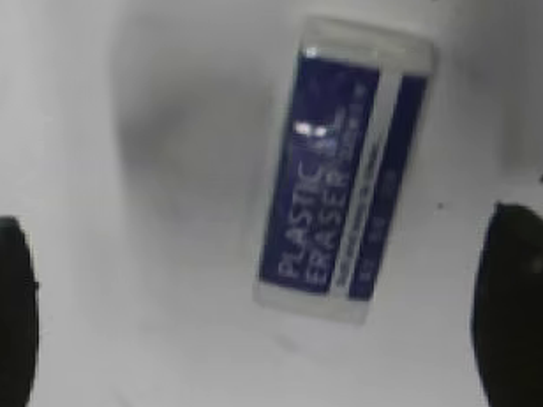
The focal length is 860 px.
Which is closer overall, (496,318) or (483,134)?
(496,318)

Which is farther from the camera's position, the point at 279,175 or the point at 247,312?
the point at 247,312

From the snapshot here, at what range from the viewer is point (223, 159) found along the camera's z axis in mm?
144

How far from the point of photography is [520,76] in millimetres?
132

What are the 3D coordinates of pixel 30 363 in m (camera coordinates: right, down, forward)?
(-0.033, 0.021, 0.121)

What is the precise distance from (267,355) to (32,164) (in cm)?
5.7

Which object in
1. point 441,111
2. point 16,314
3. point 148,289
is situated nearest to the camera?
point 16,314

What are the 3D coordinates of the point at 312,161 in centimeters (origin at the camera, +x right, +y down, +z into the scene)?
(0.6, -0.6, 13.0)

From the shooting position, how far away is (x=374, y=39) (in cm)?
12.8

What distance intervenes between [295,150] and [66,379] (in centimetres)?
7.6

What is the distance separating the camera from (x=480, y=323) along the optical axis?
0.399 feet

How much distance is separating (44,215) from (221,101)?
0.040 meters

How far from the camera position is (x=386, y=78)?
12.5cm

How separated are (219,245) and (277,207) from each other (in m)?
0.022

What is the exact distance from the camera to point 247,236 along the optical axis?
15.3cm

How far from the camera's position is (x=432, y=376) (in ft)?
0.548

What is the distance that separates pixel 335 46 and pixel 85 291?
70 millimetres

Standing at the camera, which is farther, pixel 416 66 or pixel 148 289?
pixel 148 289

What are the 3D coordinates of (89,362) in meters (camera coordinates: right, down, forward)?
(-0.035, 0.030, 0.172)

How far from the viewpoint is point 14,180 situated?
0.150 metres

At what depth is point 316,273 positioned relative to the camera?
5.61 inches

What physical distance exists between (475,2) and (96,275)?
0.083 metres

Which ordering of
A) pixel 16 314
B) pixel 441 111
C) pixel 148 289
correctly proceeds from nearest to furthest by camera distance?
pixel 16 314 → pixel 441 111 → pixel 148 289
